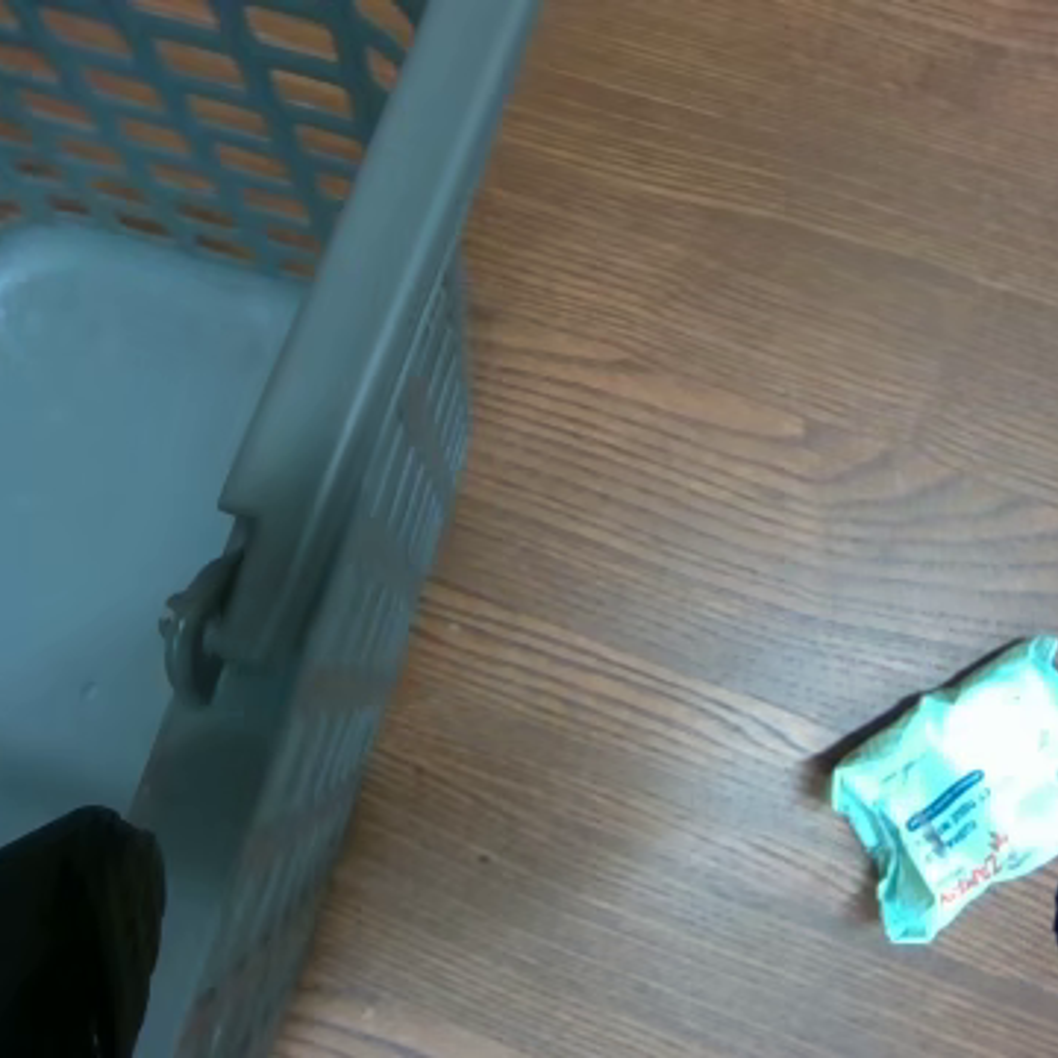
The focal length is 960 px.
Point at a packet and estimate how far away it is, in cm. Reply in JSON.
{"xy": [985, 777], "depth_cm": 36.7}
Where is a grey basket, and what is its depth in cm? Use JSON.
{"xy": [24, 204], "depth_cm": 38.5}
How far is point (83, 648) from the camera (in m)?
0.379
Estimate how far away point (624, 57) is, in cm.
44.8
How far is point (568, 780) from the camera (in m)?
0.391
